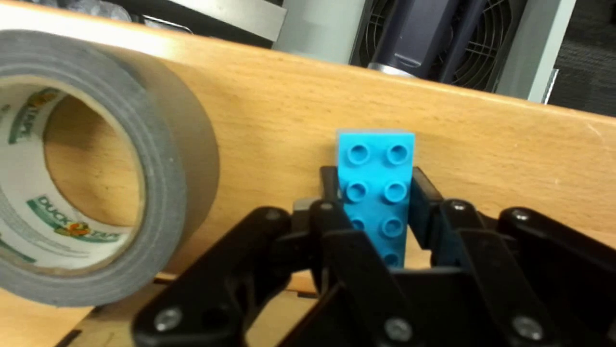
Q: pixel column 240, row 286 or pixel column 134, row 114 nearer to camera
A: pixel column 240, row 286
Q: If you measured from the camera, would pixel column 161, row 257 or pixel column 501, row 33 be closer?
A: pixel column 161, row 257
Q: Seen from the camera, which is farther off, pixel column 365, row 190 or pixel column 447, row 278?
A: pixel column 365, row 190
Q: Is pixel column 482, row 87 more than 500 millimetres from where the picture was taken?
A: No
